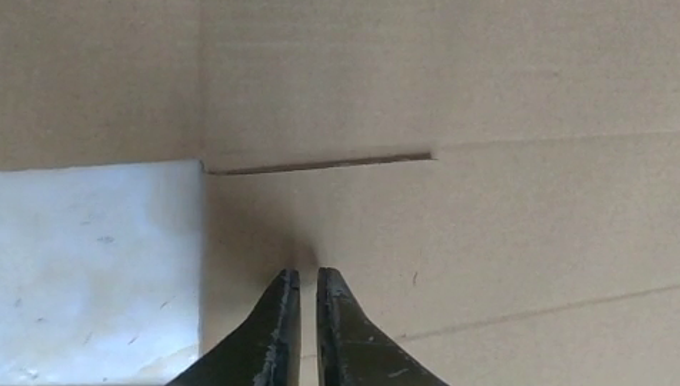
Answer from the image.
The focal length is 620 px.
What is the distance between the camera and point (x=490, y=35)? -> 147 millimeters
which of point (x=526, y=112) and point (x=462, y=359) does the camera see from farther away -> point (x=462, y=359)
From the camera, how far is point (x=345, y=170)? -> 146 millimeters
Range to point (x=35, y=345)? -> 133 millimeters
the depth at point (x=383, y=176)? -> 152 millimeters
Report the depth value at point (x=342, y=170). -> 146 millimeters
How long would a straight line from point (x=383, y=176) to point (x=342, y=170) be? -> 12 millimeters
